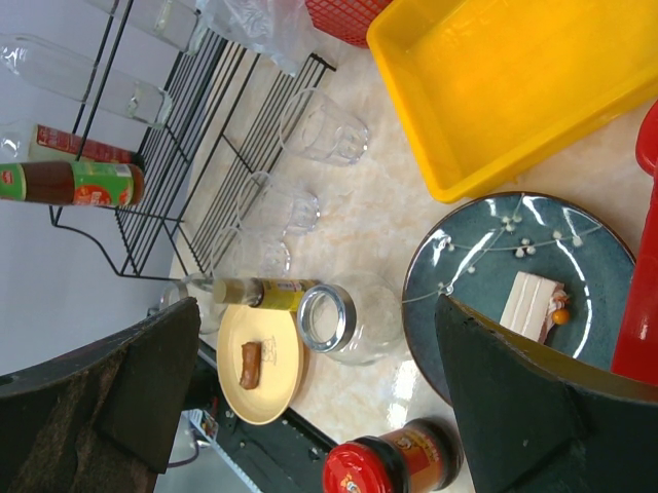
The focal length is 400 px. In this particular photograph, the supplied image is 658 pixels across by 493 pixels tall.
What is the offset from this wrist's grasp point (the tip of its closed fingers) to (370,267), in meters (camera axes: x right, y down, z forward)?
(0.055, 0.002, 0.352)

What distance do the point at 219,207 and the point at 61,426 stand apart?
28.08 inches

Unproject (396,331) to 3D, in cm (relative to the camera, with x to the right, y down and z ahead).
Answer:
(7.4, 8.9, 44.0)

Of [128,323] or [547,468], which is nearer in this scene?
[547,468]

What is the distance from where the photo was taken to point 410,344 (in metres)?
0.420

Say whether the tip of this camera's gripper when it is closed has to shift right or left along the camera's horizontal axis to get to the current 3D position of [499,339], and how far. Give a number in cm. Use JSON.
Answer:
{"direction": "right", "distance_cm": 4.7}

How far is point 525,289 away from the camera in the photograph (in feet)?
1.110

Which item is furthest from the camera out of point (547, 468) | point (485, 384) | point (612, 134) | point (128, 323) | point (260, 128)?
point (128, 323)

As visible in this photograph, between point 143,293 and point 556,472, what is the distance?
0.949 metres

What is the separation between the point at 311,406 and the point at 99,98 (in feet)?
1.701

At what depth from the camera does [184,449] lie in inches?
29.01

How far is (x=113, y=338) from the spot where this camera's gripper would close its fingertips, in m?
0.070

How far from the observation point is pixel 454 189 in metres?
0.369

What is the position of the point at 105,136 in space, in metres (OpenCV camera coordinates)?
(-0.438, -0.223, 0.782)

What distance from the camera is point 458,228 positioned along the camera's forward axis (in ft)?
1.329

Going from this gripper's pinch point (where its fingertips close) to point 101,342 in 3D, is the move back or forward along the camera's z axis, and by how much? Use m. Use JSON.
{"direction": "back", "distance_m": 0.050}

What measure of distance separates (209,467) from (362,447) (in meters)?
0.477

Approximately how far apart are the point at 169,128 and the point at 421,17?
1.360 ft

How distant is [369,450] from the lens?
0.319 meters

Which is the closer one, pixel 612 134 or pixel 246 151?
pixel 612 134

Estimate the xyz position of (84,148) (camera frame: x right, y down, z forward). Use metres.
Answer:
(-0.368, -0.153, 0.601)

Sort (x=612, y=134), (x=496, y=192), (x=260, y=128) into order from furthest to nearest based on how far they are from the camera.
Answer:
(x=260, y=128) > (x=496, y=192) > (x=612, y=134)

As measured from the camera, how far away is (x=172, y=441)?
12.0 centimetres

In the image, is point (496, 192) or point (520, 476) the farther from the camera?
point (496, 192)

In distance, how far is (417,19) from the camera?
1.512 ft

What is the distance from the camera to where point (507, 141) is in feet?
1.312

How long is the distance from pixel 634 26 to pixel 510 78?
10.2cm
